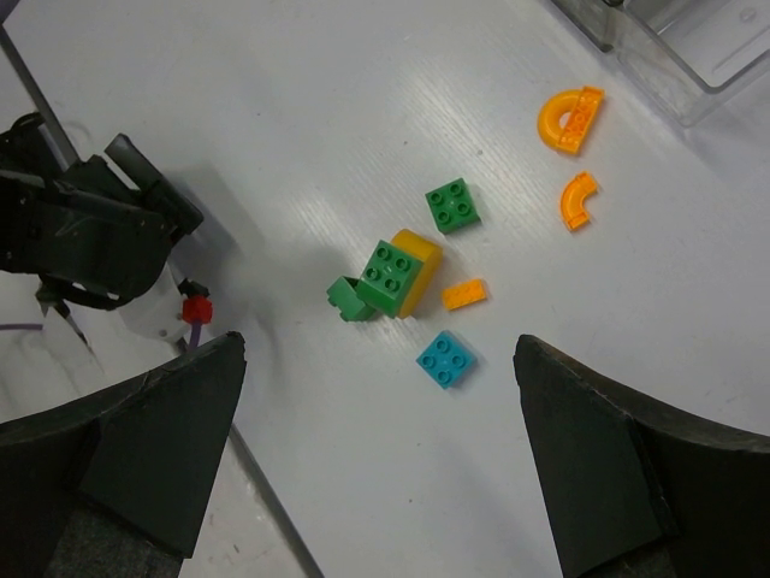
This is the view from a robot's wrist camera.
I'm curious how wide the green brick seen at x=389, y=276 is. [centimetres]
Roughly 3.6 centimetres.
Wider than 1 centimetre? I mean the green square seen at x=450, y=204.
Yep.
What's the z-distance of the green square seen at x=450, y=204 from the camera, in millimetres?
Roughly 358 millimetres.
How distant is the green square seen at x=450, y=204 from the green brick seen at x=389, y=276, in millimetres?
Roughly 77 millimetres.
